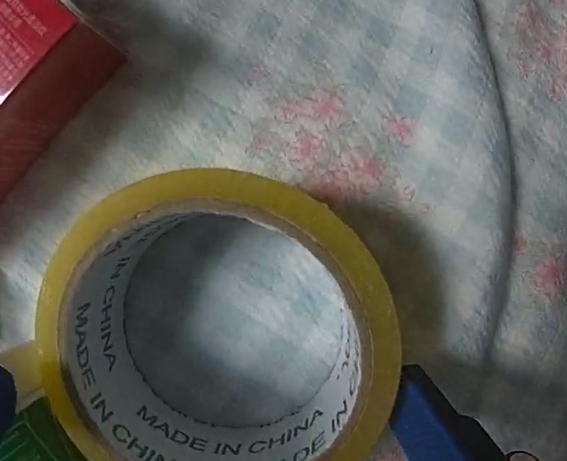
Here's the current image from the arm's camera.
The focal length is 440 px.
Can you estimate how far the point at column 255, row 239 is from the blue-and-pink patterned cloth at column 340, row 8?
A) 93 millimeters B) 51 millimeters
A
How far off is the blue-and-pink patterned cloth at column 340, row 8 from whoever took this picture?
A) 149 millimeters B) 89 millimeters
A
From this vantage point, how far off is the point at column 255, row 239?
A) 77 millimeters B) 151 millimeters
B
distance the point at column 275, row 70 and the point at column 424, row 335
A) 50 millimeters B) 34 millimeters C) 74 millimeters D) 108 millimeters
D
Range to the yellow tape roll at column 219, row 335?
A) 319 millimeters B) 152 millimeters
B
